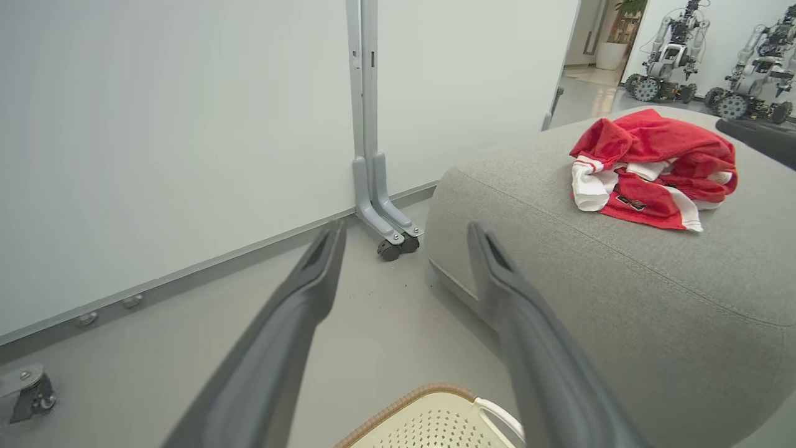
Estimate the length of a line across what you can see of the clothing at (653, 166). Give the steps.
True span ~ 15.1 cm
Opposite edges: (641, 223), (665, 118)
Apparent span = sqrt((665 - 641)**2 + (223 - 118)**2) = 108 px
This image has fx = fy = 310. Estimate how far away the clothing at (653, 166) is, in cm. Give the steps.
Distance = focal length * true span / apparent span = 310 * 15.1 / 108 = 43.3 cm
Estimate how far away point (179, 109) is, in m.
0.541
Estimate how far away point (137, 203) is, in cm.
56.1
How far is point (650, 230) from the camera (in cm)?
39.1
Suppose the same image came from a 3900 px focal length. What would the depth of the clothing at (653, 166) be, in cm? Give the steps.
Distance = focal length * true span / apparent span = 3900 * 15.1 / 108 = 545.3 cm
